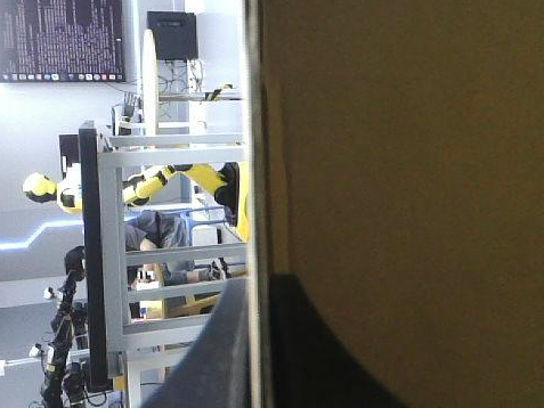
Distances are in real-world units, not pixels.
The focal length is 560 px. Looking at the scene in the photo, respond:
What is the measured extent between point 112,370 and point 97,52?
14.747 ft

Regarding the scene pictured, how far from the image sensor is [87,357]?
1936mm

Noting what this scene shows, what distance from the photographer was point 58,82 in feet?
18.168

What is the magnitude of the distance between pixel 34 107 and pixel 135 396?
4.369 m

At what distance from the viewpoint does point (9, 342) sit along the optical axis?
4.857 meters

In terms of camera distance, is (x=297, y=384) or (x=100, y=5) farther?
(x=100, y=5)

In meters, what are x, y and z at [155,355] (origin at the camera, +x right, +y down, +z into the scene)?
(-0.392, 0.508, 1.931)

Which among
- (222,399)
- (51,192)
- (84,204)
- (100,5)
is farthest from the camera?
(100,5)

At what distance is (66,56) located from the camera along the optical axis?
5.525 m

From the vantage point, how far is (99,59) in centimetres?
562.8

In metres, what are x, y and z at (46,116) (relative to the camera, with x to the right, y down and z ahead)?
(-2.260, -0.875, 5.572)

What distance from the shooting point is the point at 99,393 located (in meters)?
1.852

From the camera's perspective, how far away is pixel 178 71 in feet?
18.418

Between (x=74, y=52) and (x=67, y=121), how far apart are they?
689 millimetres

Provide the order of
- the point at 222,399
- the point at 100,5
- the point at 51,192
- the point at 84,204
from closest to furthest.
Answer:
the point at 222,399, the point at 84,204, the point at 51,192, the point at 100,5

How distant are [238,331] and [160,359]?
1940 millimetres

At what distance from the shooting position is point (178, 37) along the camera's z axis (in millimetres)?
5524

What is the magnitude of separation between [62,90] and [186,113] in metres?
1.259

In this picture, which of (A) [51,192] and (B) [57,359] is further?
(A) [51,192]

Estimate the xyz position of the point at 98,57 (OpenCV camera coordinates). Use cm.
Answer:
(-175.8, -148.9, 562.0)

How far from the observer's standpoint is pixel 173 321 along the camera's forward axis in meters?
1.917

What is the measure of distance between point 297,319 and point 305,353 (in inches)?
0.42

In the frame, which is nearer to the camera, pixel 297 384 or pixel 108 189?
pixel 297 384
